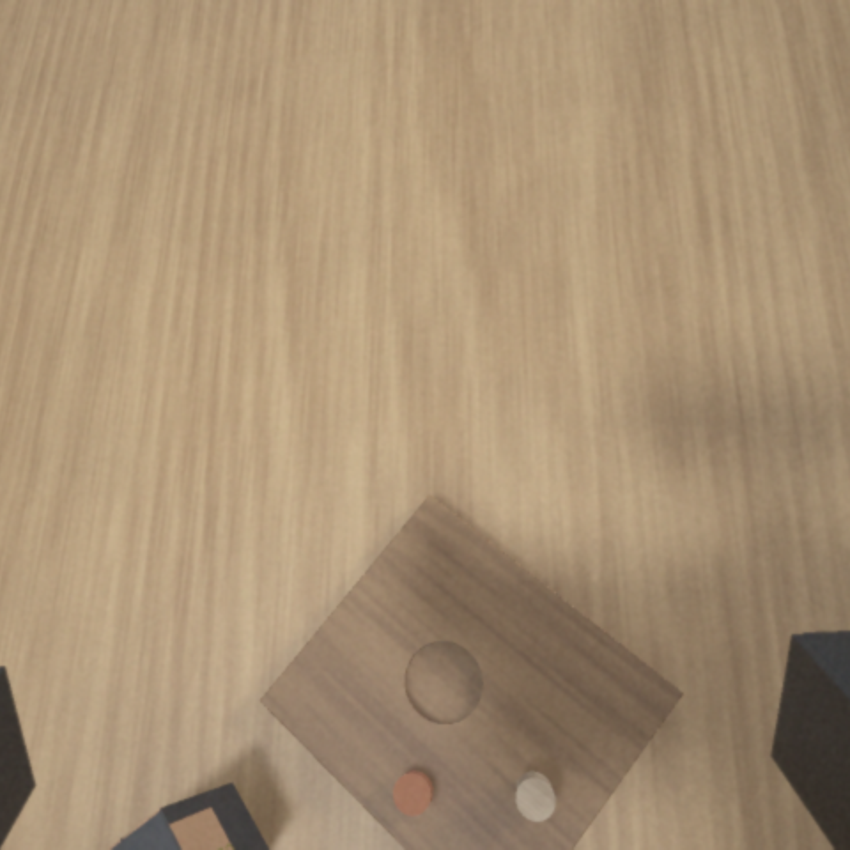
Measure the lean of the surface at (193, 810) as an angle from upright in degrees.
0

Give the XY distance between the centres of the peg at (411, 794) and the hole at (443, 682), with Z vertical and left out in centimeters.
4.0

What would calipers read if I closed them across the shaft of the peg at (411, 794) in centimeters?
1.4

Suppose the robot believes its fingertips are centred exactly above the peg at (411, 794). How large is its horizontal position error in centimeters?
4.2

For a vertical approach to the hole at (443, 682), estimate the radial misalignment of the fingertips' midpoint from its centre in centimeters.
1.3

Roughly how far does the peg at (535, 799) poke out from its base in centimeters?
2.0

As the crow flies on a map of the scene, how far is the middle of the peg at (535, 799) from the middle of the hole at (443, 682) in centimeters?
5.0

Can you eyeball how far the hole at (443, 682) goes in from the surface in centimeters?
0.4

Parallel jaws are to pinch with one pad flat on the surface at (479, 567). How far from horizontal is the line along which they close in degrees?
90

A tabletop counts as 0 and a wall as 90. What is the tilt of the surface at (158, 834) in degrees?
1

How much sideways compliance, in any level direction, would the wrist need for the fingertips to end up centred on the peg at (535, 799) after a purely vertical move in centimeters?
4.0

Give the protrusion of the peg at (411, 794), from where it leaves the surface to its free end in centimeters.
0.8

